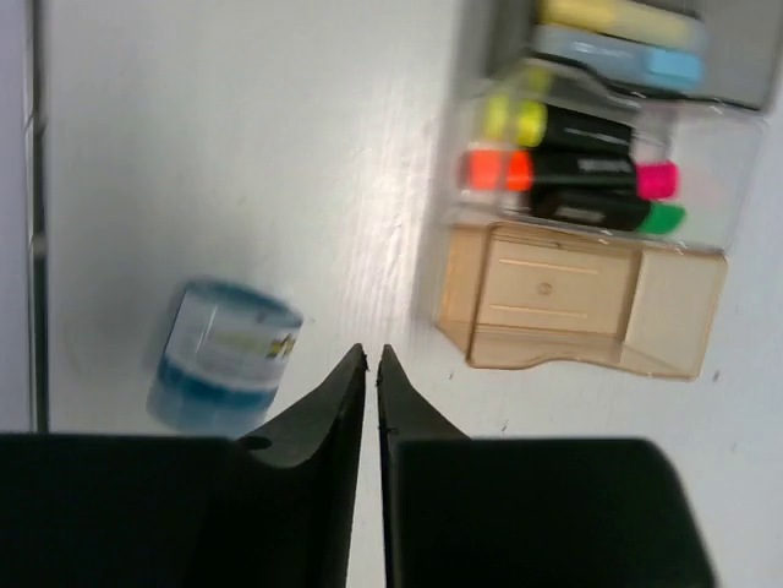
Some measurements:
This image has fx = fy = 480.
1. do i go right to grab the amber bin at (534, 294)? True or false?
true
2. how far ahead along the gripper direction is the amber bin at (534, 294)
About 13.4 cm.
